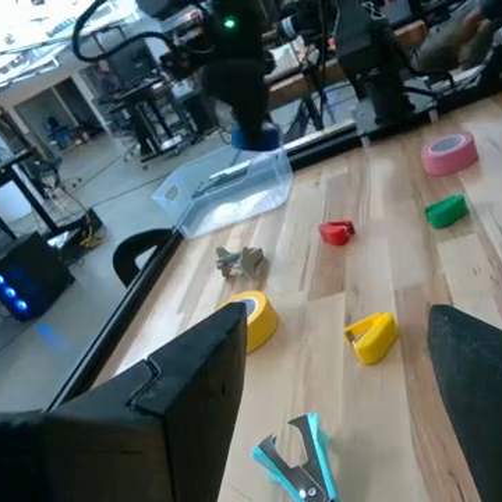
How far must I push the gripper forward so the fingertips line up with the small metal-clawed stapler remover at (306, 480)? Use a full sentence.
The axial distance from the jaws to the small metal-clawed stapler remover at (306, 480) is 9.8 cm.

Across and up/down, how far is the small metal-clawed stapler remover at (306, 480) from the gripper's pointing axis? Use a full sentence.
To line the gripper up with the small metal-clawed stapler remover at (306, 480) in its own frame, it should move 0.8 cm left and 15.0 cm down.

